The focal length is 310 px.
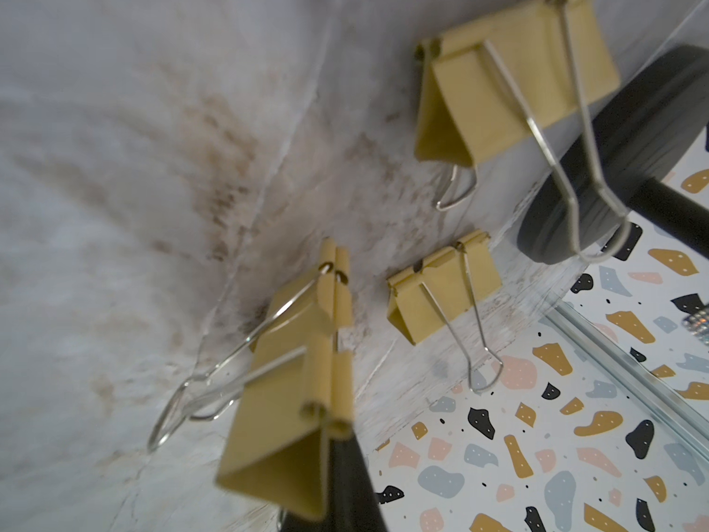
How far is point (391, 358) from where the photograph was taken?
205mm

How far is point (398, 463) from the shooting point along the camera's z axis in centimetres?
47.3

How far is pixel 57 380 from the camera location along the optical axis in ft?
0.229

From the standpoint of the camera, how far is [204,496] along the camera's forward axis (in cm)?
17.6

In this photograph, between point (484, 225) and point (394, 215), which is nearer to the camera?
point (394, 215)

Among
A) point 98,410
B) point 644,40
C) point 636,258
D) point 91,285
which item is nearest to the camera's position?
point 91,285

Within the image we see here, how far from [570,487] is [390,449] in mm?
238

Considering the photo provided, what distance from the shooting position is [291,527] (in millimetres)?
60

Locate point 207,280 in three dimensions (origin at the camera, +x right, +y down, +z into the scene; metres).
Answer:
(-0.037, 0.003, 0.077)

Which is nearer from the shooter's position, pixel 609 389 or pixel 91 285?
pixel 91 285

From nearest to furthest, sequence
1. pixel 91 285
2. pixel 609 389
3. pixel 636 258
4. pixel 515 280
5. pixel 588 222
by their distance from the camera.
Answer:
pixel 91 285, pixel 588 222, pixel 515 280, pixel 636 258, pixel 609 389

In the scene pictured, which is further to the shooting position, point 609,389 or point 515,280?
point 609,389

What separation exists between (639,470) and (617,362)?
5.02 inches

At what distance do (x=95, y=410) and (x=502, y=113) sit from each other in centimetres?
12.7

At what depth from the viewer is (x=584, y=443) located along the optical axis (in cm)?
45.9

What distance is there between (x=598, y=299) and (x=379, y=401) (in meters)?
0.392

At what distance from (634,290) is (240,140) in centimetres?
52.1

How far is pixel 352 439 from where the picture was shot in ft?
0.266

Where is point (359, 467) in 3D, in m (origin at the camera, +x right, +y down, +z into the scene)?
(0.001, 0.045, 0.075)

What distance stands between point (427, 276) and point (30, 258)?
119 millimetres

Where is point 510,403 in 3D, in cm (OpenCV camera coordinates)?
(23.5, 19.5, 49.4)

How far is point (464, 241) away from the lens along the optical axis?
0.142 metres

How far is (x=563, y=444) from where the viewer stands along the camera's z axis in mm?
461
